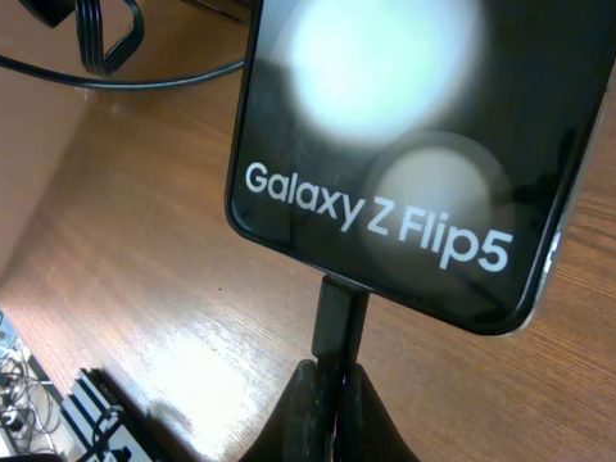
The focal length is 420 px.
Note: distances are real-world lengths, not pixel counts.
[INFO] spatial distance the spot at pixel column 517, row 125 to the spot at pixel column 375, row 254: 3.2 cm
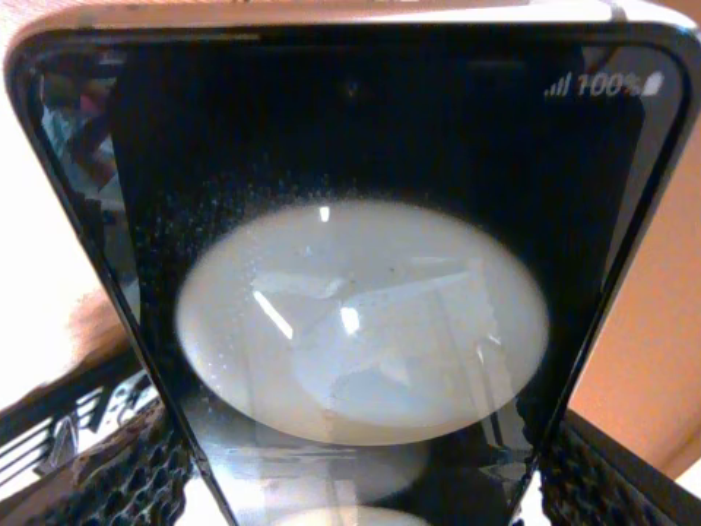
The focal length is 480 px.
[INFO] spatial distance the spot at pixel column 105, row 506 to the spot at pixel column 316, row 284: 4.2 cm
